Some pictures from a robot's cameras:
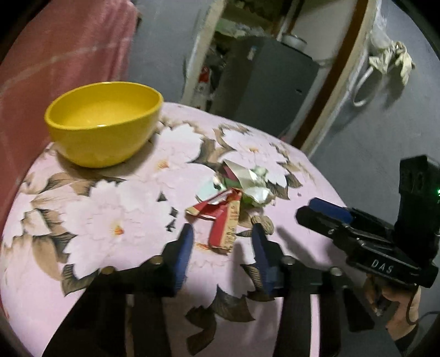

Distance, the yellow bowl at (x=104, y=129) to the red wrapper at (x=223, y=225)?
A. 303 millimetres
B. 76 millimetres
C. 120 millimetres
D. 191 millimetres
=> C.
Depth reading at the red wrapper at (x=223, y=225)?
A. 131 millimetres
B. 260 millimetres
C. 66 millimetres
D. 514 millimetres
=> A.
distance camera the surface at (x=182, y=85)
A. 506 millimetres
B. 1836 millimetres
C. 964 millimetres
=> A.
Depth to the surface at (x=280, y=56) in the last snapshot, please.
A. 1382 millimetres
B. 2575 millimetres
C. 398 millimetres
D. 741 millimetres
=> D.
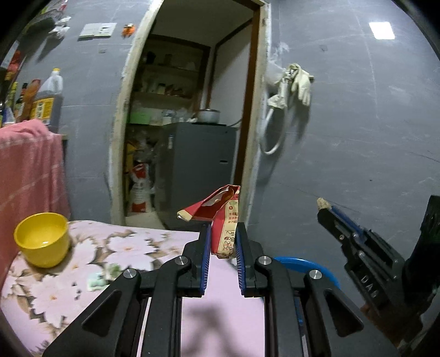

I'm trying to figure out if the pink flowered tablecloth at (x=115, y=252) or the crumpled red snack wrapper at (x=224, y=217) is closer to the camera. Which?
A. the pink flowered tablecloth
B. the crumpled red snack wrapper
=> B.
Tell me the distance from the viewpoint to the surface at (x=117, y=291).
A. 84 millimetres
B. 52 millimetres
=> B.
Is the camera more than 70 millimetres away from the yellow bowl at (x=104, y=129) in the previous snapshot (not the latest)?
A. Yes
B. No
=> A.
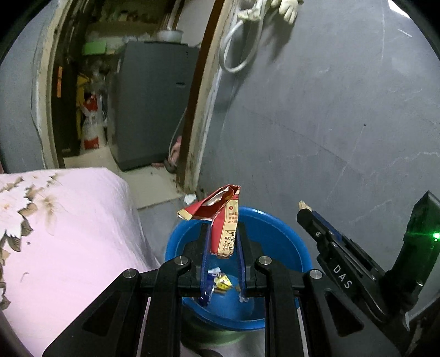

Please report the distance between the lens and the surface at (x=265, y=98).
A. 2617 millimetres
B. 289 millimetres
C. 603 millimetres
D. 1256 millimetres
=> C.
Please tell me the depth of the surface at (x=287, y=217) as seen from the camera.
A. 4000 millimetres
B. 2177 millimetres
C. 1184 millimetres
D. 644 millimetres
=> D.
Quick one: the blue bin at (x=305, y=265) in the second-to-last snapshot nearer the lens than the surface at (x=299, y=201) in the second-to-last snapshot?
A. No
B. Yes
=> B.
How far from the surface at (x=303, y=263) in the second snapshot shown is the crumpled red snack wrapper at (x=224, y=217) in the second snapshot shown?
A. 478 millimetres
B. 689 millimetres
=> A.
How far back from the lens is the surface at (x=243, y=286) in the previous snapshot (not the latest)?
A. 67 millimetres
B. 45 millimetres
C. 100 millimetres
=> A.
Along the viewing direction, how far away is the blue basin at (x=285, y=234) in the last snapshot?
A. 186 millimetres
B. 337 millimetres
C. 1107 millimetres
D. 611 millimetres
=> B.
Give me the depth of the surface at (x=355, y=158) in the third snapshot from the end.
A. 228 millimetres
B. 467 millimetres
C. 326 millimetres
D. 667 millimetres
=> D.
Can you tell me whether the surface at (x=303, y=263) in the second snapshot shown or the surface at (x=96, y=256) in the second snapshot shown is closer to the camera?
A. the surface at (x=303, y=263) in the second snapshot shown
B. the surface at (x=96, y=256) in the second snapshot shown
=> B.
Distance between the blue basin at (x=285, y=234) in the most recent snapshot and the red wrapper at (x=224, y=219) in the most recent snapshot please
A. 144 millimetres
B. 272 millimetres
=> B.
